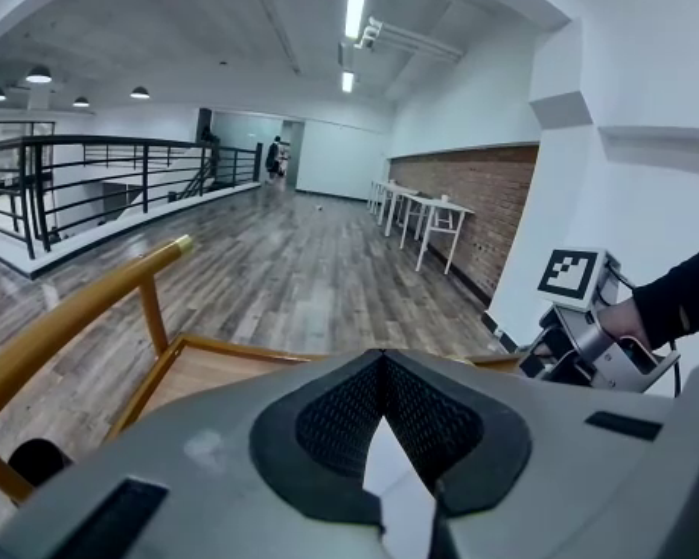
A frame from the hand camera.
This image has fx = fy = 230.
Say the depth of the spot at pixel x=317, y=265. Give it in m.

approx. 2.18 m

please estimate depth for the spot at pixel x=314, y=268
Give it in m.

approx. 2.10 m

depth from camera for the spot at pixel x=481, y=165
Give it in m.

approx. 1.95 m

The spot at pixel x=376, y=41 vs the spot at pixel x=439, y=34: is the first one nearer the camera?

no

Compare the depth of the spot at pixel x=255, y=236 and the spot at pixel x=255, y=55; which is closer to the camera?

the spot at pixel x=255, y=236

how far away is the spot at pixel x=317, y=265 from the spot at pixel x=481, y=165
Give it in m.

approx. 1.97 m

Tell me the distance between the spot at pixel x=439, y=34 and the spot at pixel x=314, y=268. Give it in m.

approx. 3.43 m

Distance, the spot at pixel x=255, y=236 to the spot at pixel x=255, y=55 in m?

approx. 4.40 m

